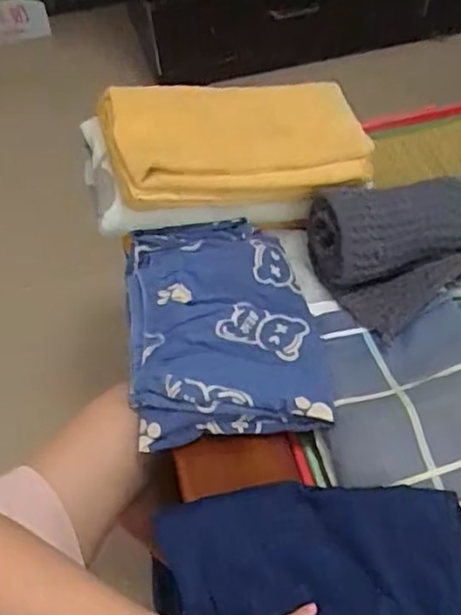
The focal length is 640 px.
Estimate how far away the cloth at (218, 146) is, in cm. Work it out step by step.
Endpoints: (105, 150), (373, 143)
True size ≈ 31.7 cm
Size in the image = sqrt((373 - 105)^2 + (150 - 143)^2) = 268 px
Depth = focal length * true size / size in the image = 640 * 31.7 / 268 = 75.7 cm
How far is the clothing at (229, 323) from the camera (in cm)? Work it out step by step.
Endpoints: (229, 222), (229, 435)
True size ≈ 23.9 cm
Size in the image = 435 - 222 = 213 px
Depth = focal length * true size / size in the image = 640 * 23.9 / 213 = 71.8 cm
